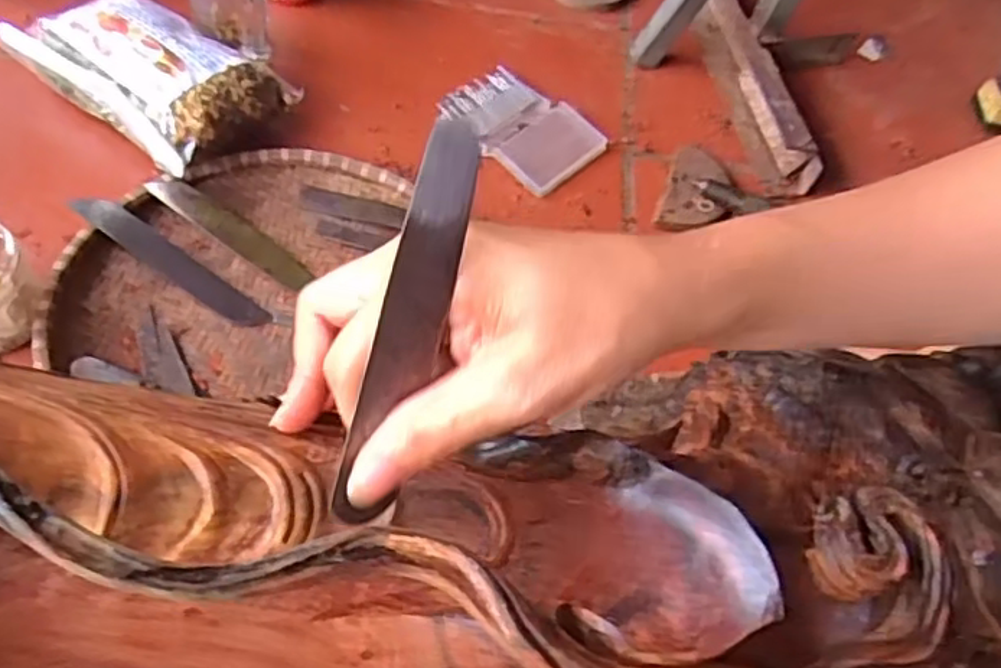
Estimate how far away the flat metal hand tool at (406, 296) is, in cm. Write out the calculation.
Opposite edges: (468, 124), (363, 524)
Actual size across the view ≈ 12.5 cm
Size in the image = √((468 - 363)² + (524 - 124)²) = 414 px
Focal length ≈ 810 px
Depth = focal length × actual size / size in the image = 810 × 12.5 / 414 = 24.5 cm
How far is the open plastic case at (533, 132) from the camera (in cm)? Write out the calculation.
Opposite edges: (469, 80), (580, 172)
Actual size across the view ≈ 13.3 cm
Size in the image = √((580 - 469)² + (172 - 80)²) = 144 px
Depth = focal length × actual size / size in the image = 810 × 13.3 / 144 = 74.8 cm
